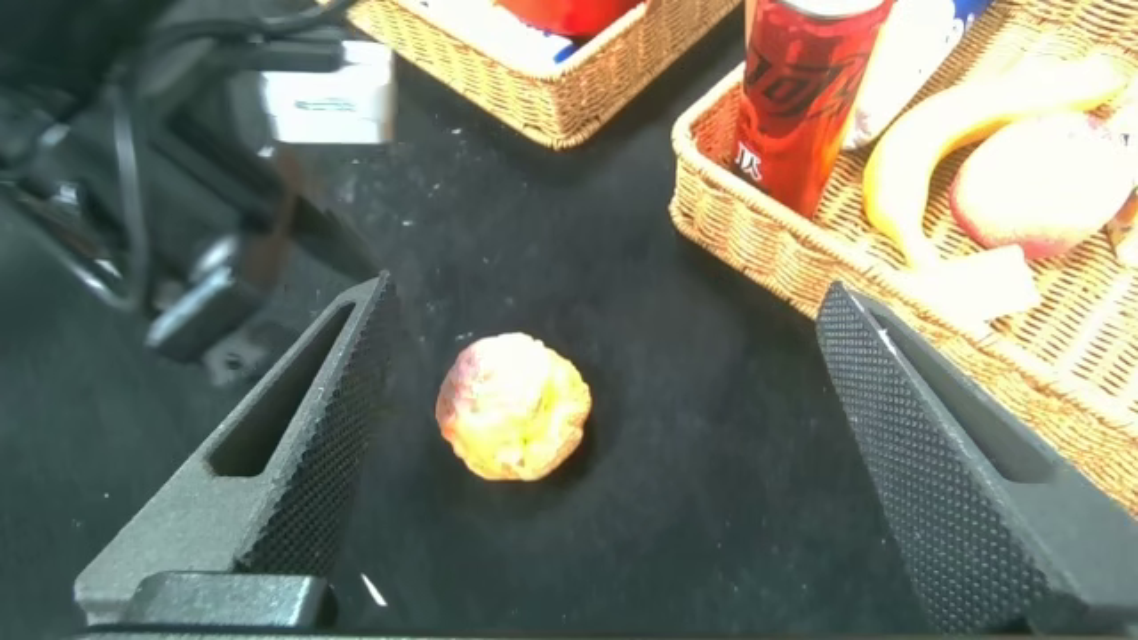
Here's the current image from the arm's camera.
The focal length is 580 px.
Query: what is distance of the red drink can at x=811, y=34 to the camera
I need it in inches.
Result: 9.2 in.
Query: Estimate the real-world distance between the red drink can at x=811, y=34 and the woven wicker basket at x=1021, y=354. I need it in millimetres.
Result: 160 mm.
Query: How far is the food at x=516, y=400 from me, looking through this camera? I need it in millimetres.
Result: 286 mm.
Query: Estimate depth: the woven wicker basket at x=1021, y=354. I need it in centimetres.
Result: 24.0 cm.
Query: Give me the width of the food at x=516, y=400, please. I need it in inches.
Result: 2.9 in.
